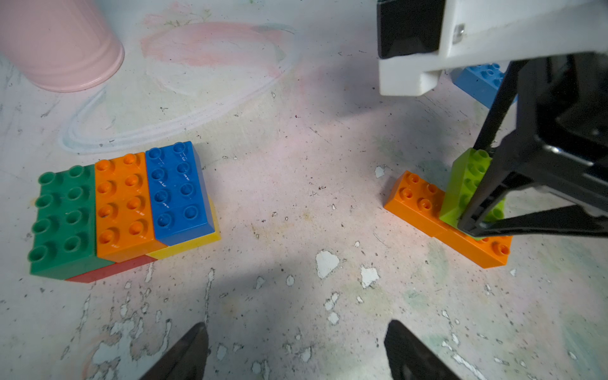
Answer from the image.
### Does the blue brick at (178, 192) appear on the right-hand side relative to the gripper? Write 1 for yes and 0 for no.
0

### The block at (127, 240) is the target. How far do I shift sideways and vertically to align?
That's 10.2 cm left and 1.1 cm up.

### Looking at the image, is the green brick at (62, 256) situated on the gripper's left or right?
I'm going with left.

